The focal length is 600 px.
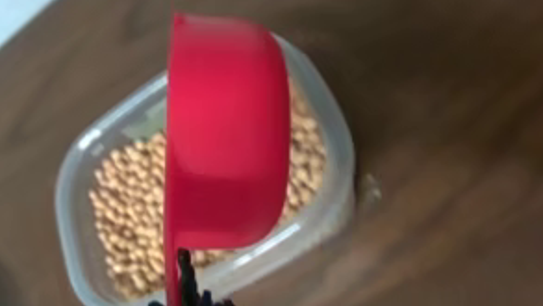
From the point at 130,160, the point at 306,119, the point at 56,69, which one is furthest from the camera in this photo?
the point at 56,69

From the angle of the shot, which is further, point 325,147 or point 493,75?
point 493,75

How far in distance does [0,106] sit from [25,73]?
3.6cm

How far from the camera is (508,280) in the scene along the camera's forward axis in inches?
11.44

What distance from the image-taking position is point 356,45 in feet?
1.195

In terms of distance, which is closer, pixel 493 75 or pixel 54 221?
pixel 493 75

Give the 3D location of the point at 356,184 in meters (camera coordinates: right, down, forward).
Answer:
(0.044, 0.017, 0.335)

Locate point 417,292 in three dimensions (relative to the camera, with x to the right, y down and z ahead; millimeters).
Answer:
(68, 67, 304)

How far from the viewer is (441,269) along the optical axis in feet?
0.995

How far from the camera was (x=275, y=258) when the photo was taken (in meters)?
0.269

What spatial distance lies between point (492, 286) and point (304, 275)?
0.294ft

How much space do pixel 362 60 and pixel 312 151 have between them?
95 mm

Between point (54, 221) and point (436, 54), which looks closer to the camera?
point (436, 54)

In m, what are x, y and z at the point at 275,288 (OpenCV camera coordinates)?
(0.001, 0.074, 0.335)

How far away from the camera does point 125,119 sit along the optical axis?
330 millimetres

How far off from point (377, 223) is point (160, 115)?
129mm

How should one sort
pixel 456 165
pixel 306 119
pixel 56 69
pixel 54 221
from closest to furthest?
1. pixel 306 119
2. pixel 456 165
3. pixel 54 221
4. pixel 56 69

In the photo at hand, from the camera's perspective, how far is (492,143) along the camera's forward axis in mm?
314

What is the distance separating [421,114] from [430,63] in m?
0.029

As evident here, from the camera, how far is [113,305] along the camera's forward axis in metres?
0.289

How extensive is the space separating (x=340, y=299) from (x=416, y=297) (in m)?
0.037

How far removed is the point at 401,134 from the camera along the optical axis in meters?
0.334

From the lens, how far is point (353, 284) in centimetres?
31.8
